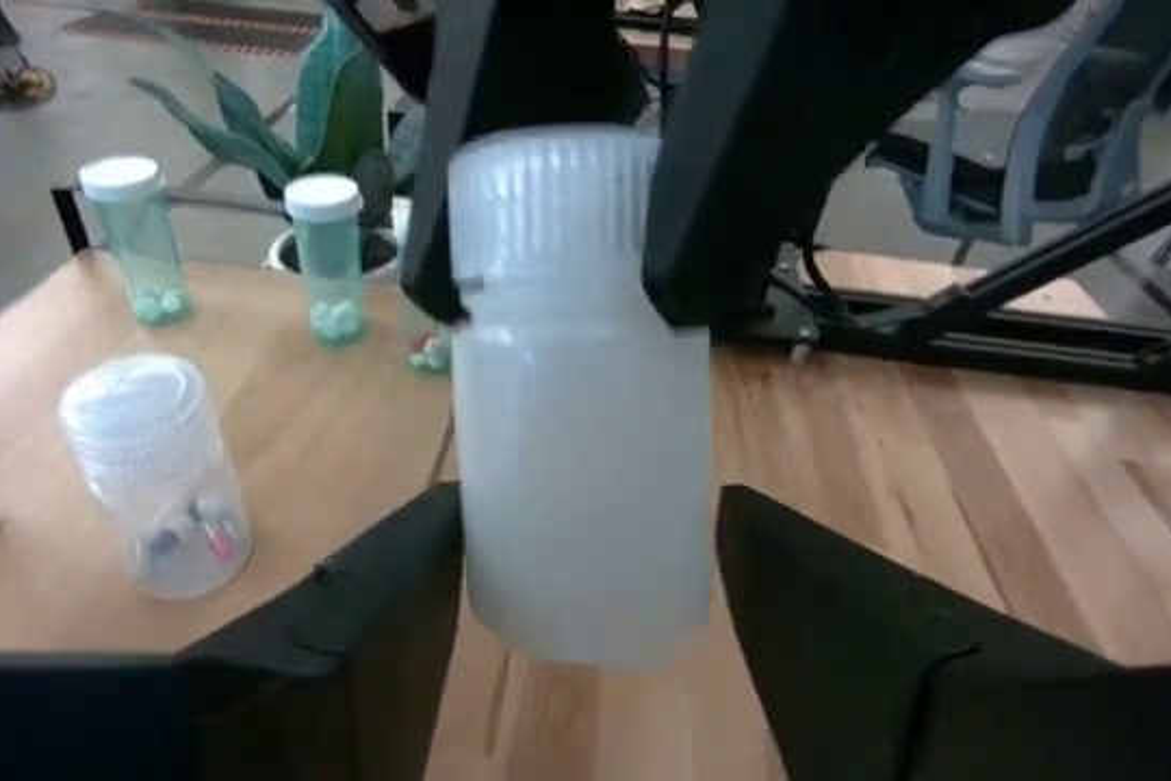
If the bottle @ <582, 380> were pushed to the white cap @ <118, 181>, would it move closer to the viewer or farther from the viewer? farther
Assuming the bottle @ <582, 380> stays put, should the white cap @ <118, 181> be carried down or up in the picture to reach it? down
Looking at the gripper camera image, is the bottle @ <582, 380> wider than 15 millimeters? Answer yes or no. yes
The bottle @ <582, 380> doesn't move. Which way, right or left, does the white cap @ <118, 181> need to travel in the image to reach it? right
